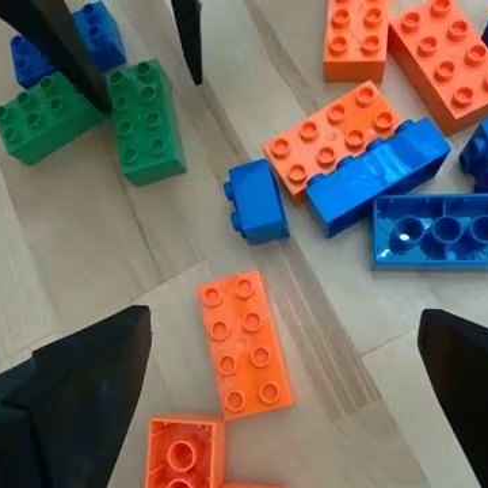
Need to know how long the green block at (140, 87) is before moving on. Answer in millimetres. 65
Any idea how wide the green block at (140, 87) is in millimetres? 33
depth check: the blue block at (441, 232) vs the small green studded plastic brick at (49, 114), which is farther small green studded plastic brick
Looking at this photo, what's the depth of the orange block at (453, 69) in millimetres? 209
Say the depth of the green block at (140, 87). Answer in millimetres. 243
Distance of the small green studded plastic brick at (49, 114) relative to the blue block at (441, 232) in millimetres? 219
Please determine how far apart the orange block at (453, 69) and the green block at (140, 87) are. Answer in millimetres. 161
